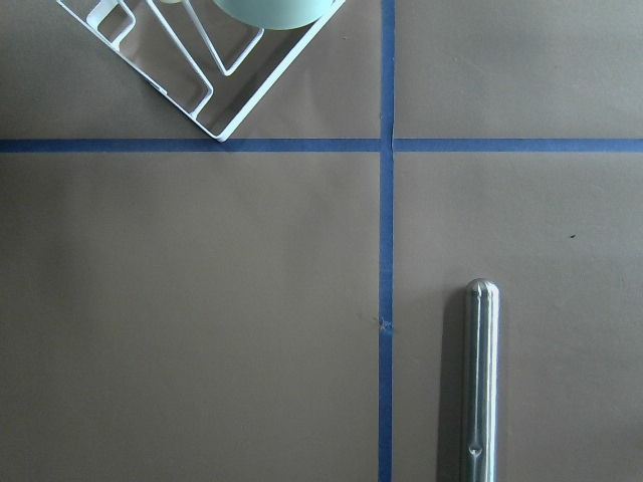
From the viewpoint of this photo, the spot at pixel <269, 286> is 34.7 centimeters away.
From the viewpoint of this photo, the spot at pixel <193, 363> is 34.9 centimeters away.
The z-distance from the camera to the spot at pixel <444, 416> is 34.5 centimeters.
In camera coordinates, the spot at pixel <159, 348> has a depth of 34.9 centimeters.
The camera sees the spot at pixel <344, 285> at a depth of 34.6 centimeters.
Relative to the camera, the spot at pixel <451, 168> sits at a depth of 34.3 centimeters.
Along the camera's viewing axis, the spot at pixel <223, 179> is 34.6 centimeters out.
